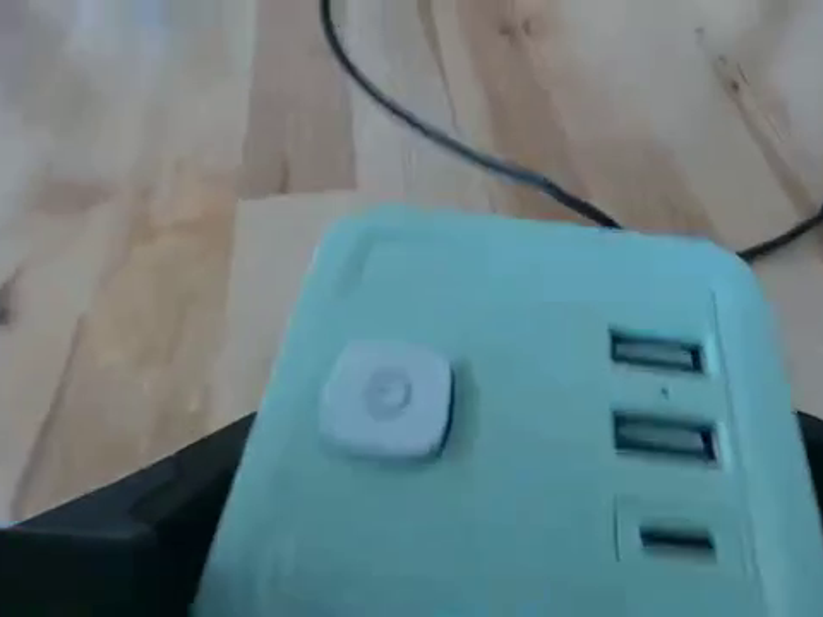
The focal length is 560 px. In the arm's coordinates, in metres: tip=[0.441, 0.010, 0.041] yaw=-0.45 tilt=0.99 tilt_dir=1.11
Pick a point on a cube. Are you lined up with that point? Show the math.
Cube: pixel (511, 463)
Where the gripper would land if it went straight down: (516, 409)
Offset right in the image ≈ -0.006 m
Offset up in the image ≈ -0.026 m
Image right, in the arm's axes = (cos(yaw), sin(yaw)) = (cos(-0.45), sin(-0.45)) = (0.900, -0.435)
Image up, in the arm's axes = (-sin(yaw), cos(yaw)) = (0.435, 0.900)
Move = offset right × image right + offset up × image up = -0.006 × (0.900, -0.435) + (-0.026) × (0.435, 0.900) = (-0.017, -0.021) m
Target = tip + move = (0.441, 0.010) + (-0.017, -0.021) = (0.424, -0.011) m
Length of the move = √((-0.017)² + (-0.021)²) = 0.027 m
Lined up (within 0.02 m)? 0.027 ≥ 0.02, so no
